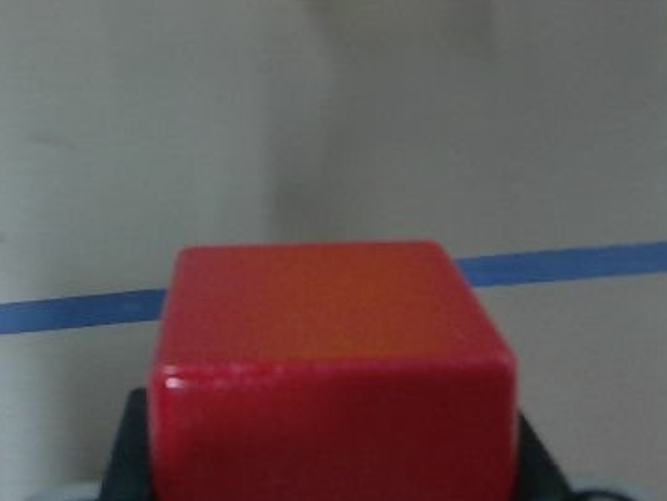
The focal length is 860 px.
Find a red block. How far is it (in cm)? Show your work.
Location: (336, 418)
Opposite edges: (151, 404), (515, 404)
Apparent size = 515 - 151 = 364 px
Real size ≈ 5.0 cm
Distance from the camera = focal length × real size / apparent size = 860 × 5.0 / 364 = 11.8 cm
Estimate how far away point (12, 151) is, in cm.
27.3
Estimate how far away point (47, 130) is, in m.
0.273
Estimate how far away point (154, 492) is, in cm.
11.7
